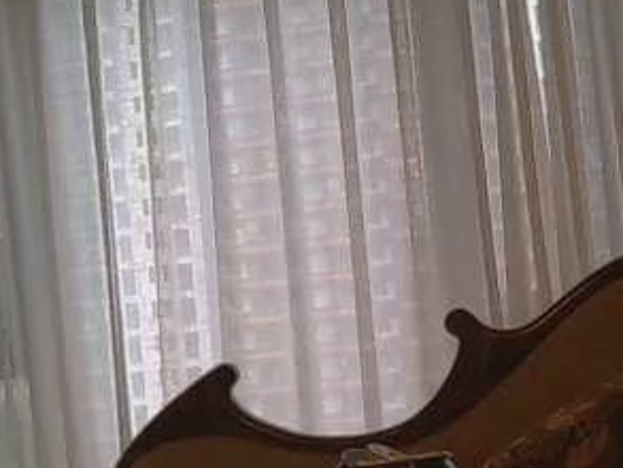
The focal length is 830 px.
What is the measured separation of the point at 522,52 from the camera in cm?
244.2

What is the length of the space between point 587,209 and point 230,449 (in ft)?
4.03

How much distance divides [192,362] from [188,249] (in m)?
0.34

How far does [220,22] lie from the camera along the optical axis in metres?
2.65

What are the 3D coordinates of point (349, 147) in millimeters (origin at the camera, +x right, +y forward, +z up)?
(121, 2516, 253)

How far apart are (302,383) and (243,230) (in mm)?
495

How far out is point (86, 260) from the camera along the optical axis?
267.5 centimetres

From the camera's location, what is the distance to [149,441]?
6.344ft

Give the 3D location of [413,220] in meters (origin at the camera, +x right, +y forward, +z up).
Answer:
(0.305, 2.451, 0.040)

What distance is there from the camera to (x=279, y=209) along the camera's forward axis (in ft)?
8.35

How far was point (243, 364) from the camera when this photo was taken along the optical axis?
8.237ft

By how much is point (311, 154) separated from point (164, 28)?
1.983ft

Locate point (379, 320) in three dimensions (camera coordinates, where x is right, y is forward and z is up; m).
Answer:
(0.204, 2.443, -0.255)

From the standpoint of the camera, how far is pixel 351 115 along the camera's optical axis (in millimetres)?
2524

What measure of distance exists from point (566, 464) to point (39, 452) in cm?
179.6

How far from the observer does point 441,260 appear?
2.42 m

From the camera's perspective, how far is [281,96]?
2579mm

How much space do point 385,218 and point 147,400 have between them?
91.7 cm
